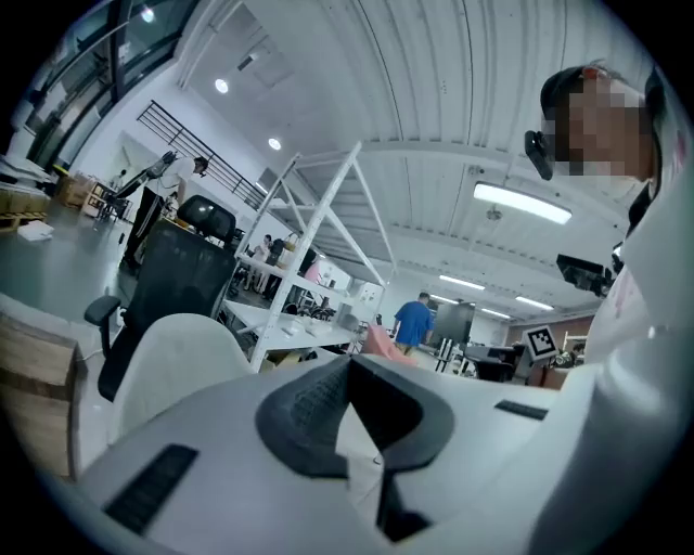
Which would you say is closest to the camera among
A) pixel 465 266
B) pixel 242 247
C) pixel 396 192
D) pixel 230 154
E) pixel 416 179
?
pixel 242 247

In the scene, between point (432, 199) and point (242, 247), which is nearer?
point (242, 247)

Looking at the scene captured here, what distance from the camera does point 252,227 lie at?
1.02 metres

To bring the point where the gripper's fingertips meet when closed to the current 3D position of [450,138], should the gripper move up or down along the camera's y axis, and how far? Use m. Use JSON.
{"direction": "up", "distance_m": 1.506}

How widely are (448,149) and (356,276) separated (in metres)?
2.05

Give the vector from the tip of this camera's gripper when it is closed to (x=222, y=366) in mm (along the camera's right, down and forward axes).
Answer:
(-375, 213, 256)

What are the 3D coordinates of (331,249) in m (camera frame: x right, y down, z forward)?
(-0.187, -0.270, 1.674)

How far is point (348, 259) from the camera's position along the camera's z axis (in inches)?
69.56

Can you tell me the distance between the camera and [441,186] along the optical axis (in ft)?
6.34

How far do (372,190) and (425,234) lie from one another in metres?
1.45

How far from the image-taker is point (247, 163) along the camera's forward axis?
4867 mm

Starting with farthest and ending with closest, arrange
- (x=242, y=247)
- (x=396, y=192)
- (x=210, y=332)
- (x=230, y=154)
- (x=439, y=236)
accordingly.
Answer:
(x=230, y=154)
(x=439, y=236)
(x=396, y=192)
(x=242, y=247)
(x=210, y=332)

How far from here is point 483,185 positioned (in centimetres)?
125.5

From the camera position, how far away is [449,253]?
3.50 metres

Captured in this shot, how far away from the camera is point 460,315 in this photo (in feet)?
8.32

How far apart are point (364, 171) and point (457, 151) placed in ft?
4.40

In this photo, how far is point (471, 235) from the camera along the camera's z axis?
257.9 centimetres

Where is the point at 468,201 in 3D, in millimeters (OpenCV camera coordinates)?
(1717, -1075, 1910)

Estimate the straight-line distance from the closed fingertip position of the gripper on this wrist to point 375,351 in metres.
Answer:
1.64

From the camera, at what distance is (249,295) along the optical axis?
10.961ft

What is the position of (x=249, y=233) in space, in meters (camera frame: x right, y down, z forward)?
(-0.695, -0.296, 1.020)

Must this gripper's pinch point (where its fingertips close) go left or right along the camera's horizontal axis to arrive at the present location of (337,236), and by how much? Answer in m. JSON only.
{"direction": "left", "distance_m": 0.096}

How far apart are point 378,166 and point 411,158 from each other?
491 millimetres

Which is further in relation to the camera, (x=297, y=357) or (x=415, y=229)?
(x=415, y=229)

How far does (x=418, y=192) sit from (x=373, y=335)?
7.126 feet

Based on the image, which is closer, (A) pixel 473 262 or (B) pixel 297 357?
(B) pixel 297 357

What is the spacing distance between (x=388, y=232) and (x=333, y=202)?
85.12 inches
